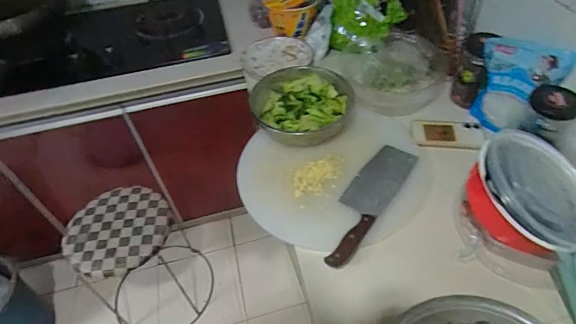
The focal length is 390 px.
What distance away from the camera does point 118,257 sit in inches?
40.53

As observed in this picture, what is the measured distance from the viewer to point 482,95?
771 millimetres

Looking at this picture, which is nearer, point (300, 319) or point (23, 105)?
point (23, 105)

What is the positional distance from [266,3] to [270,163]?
1.777 feet

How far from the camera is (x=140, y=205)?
3.729 feet

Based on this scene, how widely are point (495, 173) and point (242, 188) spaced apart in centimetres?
44.0

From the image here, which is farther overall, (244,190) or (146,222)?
(146,222)

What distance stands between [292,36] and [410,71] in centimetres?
34.6

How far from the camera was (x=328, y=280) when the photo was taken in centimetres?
63.4

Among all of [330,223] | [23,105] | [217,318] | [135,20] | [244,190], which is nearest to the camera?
[330,223]

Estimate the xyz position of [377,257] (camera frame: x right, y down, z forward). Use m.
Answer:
(0.150, 0.159, 0.641)

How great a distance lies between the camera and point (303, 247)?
2.167ft

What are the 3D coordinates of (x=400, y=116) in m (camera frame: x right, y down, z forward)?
(0.249, -0.100, 0.838)

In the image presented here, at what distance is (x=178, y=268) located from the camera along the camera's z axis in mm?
1448

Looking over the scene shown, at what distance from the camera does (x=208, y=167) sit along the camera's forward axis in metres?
1.354

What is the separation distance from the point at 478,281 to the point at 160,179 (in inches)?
42.74

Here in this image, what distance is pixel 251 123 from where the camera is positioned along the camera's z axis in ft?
4.011

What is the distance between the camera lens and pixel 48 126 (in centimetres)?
105.3

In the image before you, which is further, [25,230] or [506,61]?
[25,230]

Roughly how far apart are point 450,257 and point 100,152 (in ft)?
3.699

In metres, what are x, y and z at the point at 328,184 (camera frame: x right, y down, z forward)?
(0.077, 0.042, 0.726)

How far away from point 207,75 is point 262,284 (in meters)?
0.787

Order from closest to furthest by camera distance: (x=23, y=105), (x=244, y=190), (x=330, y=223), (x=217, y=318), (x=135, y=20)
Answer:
(x=330, y=223) < (x=244, y=190) < (x=23, y=105) < (x=135, y=20) < (x=217, y=318)
